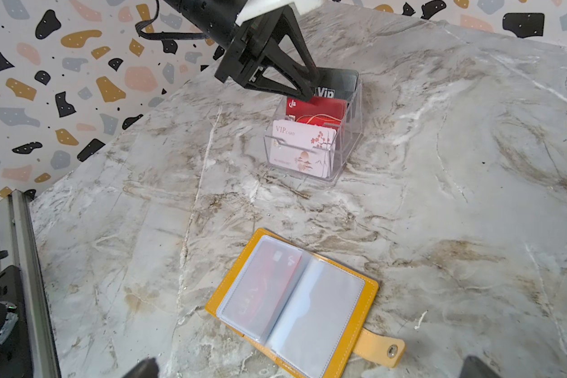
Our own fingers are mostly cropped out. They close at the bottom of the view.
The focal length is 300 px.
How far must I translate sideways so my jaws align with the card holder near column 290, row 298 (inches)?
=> For the card holder near column 290, row 298: 0.6 in left.
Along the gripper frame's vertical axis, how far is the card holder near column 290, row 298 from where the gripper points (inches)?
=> Move the gripper 5.1 in down.
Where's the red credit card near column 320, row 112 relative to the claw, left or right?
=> Right, no doubt.
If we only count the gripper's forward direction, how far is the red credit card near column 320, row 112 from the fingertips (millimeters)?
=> 327 mm along the approach axis.
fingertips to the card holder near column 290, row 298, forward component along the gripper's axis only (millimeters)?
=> Estimated 168 mm.
